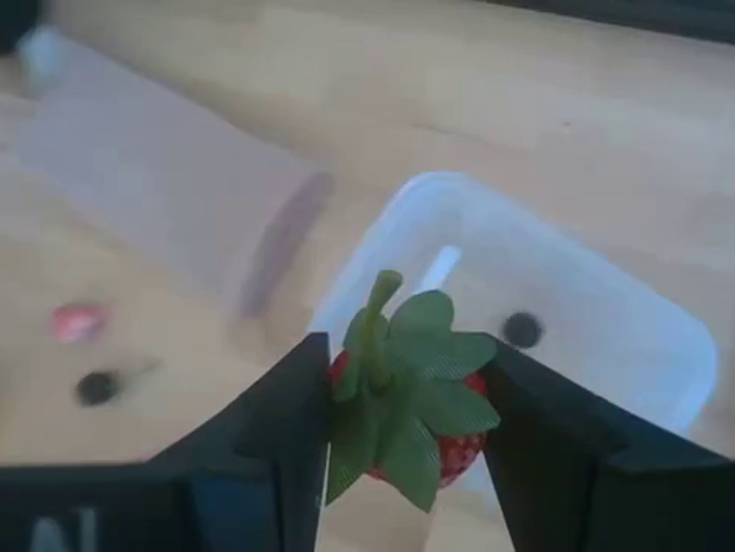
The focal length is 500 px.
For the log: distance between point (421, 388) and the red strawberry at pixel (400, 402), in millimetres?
4mm

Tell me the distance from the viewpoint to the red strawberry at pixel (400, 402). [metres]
0.085m

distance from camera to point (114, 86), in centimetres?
37.7cm

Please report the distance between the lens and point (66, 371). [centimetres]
36.8cm

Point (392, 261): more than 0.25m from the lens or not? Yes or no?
Yes

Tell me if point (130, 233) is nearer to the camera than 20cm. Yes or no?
No

